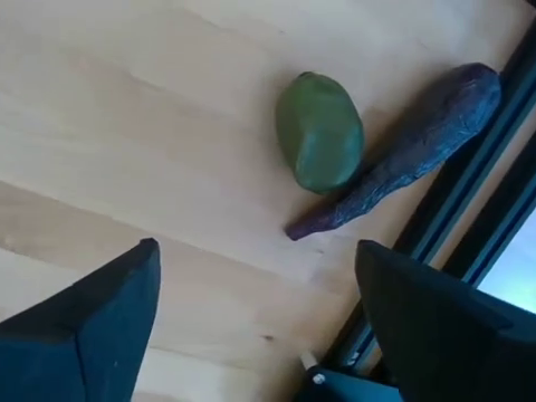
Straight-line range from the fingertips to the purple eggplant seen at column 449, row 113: 0.189 m.
